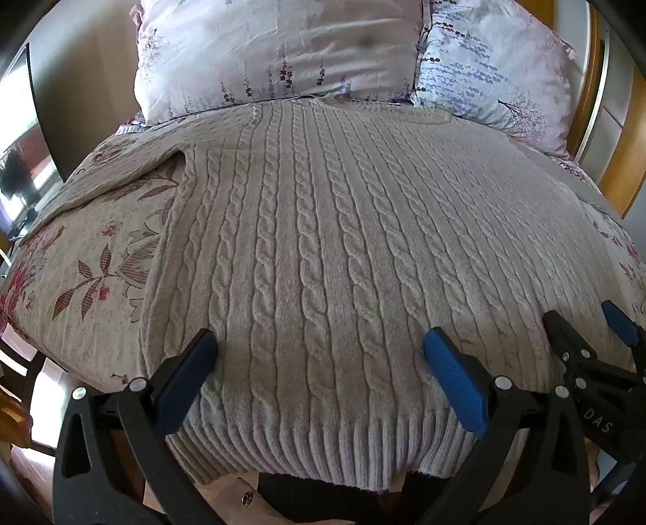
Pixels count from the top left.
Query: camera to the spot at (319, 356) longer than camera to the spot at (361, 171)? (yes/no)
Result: No
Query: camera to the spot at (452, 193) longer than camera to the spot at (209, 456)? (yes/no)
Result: Yes
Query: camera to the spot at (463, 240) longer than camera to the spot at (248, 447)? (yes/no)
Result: Yes
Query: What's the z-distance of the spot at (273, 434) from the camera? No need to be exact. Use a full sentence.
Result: The range from the camera to the spot at (273, 434) is 84 millimeters.
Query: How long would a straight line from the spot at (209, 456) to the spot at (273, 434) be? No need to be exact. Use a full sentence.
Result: From the spot at (209, 456) to the spot at (273, 434) it is 35 millimeters.
